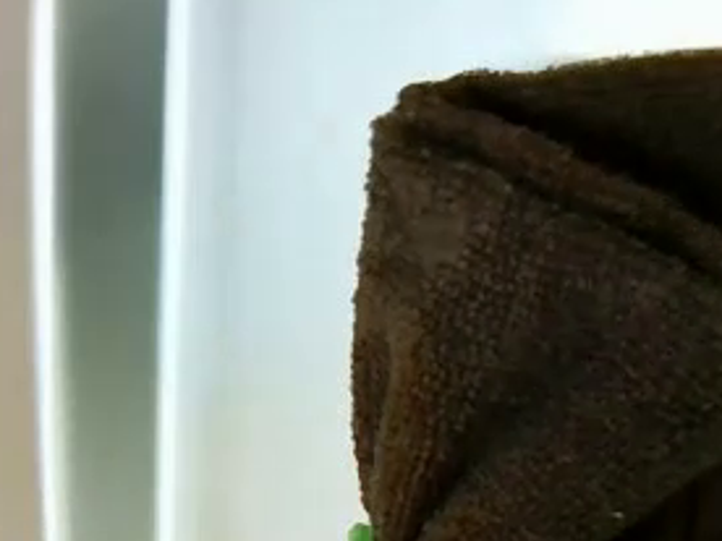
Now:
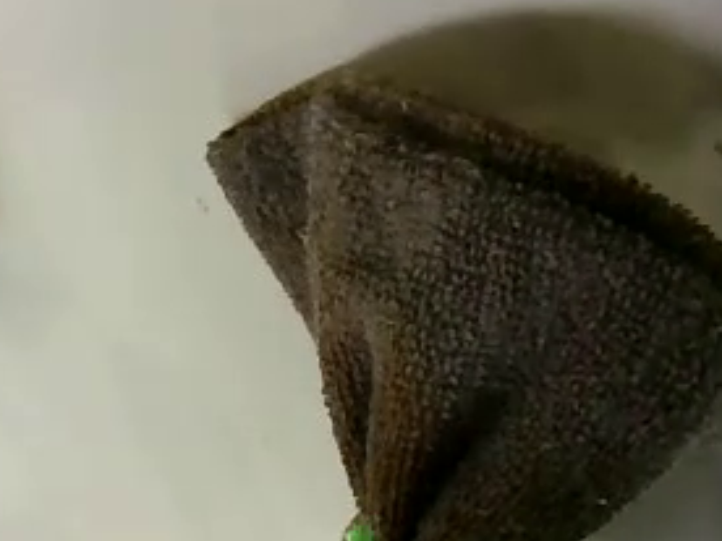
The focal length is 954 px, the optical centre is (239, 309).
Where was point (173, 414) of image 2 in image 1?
out of view
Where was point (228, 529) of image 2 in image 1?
out of view
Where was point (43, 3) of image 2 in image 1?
out of view
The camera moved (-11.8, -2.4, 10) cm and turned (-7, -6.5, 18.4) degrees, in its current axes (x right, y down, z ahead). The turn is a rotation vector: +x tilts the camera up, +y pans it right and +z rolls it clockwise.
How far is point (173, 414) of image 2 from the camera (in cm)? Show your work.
In image 1: out of view, so can't triangulate
Estimated depth ≈ 28.7 cm
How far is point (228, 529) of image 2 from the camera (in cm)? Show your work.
In image 1: out of view, so can't triangulate
Estimated depth ≈ 30.4 cm
